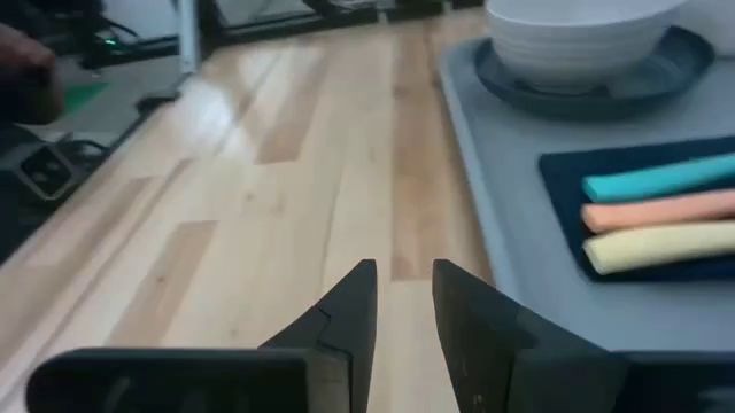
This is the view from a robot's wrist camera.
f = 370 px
The z-distance from the camera to the dark teal plate located at 672,64 is 14 inches.
The camera is separated from the spot at pixel 30,309 by 10 inches.
The depth of the spot at pixel 590,243 is 8 inches.
